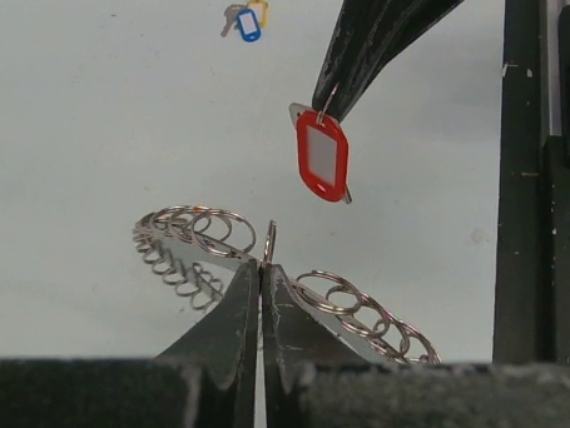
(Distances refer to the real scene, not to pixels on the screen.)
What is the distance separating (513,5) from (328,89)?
477 millimetres

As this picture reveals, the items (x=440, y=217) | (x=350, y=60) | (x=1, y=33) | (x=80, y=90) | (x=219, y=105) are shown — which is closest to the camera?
(x=350, y=60)

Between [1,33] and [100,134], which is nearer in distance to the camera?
[100,134]

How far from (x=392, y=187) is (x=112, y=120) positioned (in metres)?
0.307

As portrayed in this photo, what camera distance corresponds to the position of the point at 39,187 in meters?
0.497

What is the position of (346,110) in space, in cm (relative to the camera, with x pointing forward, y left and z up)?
(17.6, -2.2, 3.7)

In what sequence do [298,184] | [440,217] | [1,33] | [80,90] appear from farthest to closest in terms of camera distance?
[1,33] → [80,90] → [298,184] → [440,217]

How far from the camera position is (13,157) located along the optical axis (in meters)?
0.520

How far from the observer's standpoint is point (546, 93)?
0.477m

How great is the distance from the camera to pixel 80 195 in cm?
48.6

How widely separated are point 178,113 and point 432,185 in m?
0.271

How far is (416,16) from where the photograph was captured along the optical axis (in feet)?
0.576

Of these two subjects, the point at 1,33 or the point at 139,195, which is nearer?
the point at 139,195

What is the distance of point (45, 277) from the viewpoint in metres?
0.447

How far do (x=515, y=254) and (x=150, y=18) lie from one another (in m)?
0.488

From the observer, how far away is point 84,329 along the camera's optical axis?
16.46 inches

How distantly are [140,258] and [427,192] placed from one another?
266mm

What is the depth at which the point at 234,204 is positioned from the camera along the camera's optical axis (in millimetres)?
458

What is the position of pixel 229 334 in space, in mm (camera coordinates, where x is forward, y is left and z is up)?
(92, 11, -23)

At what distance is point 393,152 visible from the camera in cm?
46.4

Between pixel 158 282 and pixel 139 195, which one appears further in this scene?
pixel 139 195

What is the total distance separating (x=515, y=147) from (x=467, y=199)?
0.078m

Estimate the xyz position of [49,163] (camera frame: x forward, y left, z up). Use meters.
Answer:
(0.510, 0.251, 0.054)
